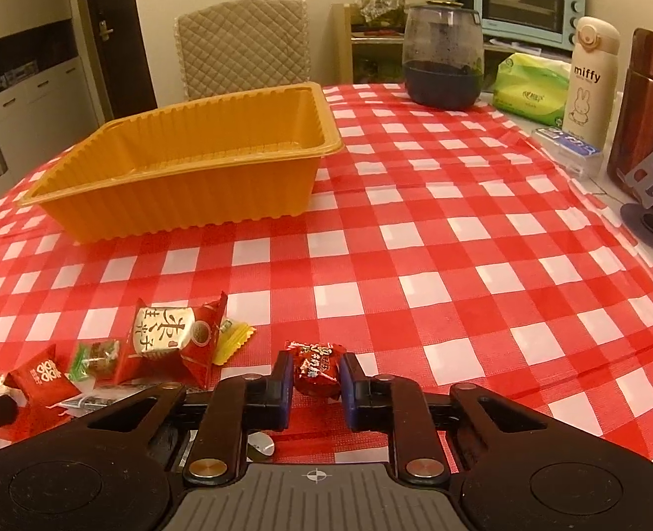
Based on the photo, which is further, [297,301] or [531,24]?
[531,24]

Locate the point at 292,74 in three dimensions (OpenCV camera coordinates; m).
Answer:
(-0.106, -0.615, 1.073)

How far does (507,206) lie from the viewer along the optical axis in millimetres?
289

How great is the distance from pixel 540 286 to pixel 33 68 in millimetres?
3103

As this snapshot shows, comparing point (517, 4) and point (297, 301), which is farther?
point (517, 4)

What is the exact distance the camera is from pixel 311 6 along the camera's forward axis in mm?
1103

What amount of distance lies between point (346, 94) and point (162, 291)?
1.517ft

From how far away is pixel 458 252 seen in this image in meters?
0.25

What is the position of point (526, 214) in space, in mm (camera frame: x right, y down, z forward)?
(170, -44, 280)

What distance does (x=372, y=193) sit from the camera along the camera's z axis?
312 mm

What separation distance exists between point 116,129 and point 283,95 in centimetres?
20.8

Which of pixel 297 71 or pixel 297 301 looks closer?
pixel 297 301

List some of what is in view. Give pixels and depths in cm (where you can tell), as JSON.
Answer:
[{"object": "quilted chair", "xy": [243, 46], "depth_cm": 100.5}, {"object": "dark glass jar", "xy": [443, 61]}, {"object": "white miffy bottle", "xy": [592, 79], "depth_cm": 32.5}, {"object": "red-checked cloth", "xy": [466, 247], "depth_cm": 25.2}]

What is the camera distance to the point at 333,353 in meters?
0.13

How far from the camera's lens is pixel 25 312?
22.4 centimetres

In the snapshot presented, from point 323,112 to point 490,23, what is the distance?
1.02 m

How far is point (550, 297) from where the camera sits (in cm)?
21.0

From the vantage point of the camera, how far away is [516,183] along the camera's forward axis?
317 mm
